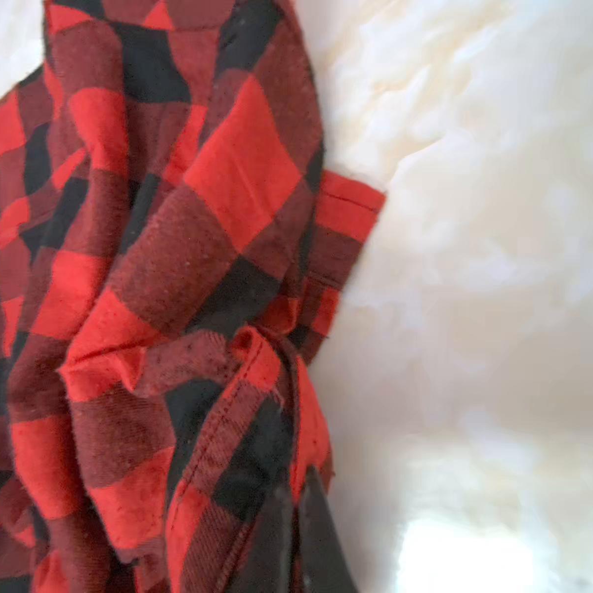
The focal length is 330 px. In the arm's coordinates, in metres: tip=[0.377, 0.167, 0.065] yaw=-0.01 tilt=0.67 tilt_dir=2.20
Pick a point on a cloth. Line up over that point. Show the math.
Cloth: at (17, 367)
Where the gripper would land: (341, 429)
Offset right in the image ≈ -0.135 m
Offset up in the image ≈ 0.024 m
Image right, in the arm's axes = (cos(yaw), sin(yaw)) = (cos(-0.01), sin(-0.01)) = (1.000, -0.010)
Image up, in the arm's axes = (-sin(yaw), cos(yaw)) = (0.010, 1.000)
Move = offset right × image right + offset up × image up = -0.135 × (1.000, -0.010) + 0.024 × (0.010, 1.000) = (-0.135, 0.025) m
New position = tip + move = (0.377, 0.167) + (-0.135, 0.025) = (0.242, 0.192) m
Distance to move = √((-0.135)² + 0.025²) = 0.137 m
Already lined up (within 0.02 m)? 0.137 ≥ 0.02, so no
